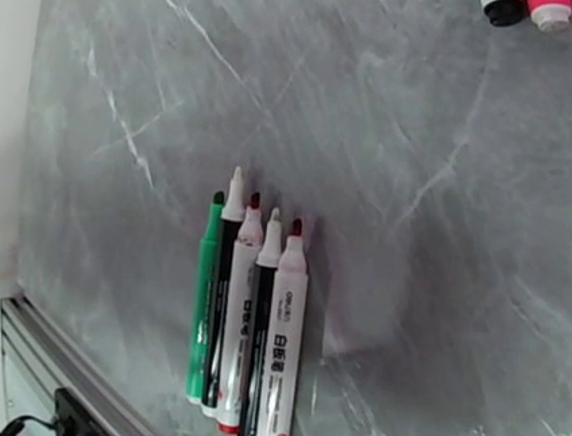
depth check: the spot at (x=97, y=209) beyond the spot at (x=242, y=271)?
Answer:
yes
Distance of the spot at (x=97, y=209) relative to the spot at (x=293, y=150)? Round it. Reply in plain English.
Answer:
Looks like 22 centimeters.
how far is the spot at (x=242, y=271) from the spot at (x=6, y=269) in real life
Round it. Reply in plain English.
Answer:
About 49 centimeters.
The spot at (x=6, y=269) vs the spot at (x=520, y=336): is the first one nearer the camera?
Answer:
no
